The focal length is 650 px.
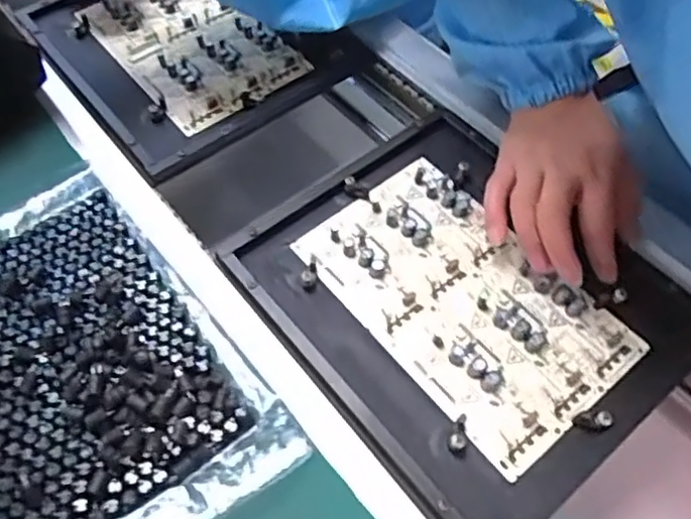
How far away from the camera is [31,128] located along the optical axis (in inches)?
20.43

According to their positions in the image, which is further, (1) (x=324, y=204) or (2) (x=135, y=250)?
(1) (x=324, y=204)

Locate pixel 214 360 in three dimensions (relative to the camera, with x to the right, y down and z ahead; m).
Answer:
(-0.082, 0.062, 0.406)

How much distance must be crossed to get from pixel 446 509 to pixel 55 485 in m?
0.217

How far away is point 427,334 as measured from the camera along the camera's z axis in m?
0.443

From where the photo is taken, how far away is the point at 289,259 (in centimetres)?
47.2

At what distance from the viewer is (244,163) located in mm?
647

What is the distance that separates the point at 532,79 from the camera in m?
0.479

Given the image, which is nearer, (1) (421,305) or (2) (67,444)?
(2) (67,444)

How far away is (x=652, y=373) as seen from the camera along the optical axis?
0.437 m

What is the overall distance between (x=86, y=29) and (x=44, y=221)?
24.4 centimetres

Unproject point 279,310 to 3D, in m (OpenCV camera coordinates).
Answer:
(-0.045, 0.034, 0.439)

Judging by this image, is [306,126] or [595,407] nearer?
[595,407]

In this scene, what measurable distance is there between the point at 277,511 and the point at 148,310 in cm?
14.7

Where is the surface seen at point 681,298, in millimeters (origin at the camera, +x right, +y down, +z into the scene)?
(225, 25, 462)

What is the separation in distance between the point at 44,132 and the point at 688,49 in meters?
0.468

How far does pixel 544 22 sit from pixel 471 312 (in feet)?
0.693

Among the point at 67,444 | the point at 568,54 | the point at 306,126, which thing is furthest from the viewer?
the point at 306,126

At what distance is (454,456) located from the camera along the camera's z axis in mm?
402

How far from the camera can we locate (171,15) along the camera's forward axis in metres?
0.611

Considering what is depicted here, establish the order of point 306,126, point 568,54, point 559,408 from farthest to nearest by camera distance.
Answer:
point 306,126, point 568,54, point 559,408

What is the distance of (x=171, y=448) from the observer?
37.3 cm

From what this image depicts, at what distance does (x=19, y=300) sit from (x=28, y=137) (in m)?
0.175
